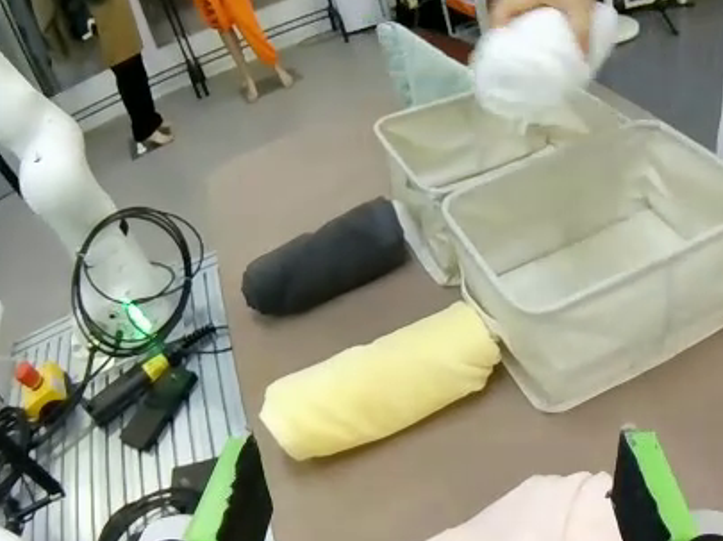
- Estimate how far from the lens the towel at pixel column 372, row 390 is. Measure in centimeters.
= 59.3
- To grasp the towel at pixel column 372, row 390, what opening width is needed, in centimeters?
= 8.8
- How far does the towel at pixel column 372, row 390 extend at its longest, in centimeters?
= 22.7
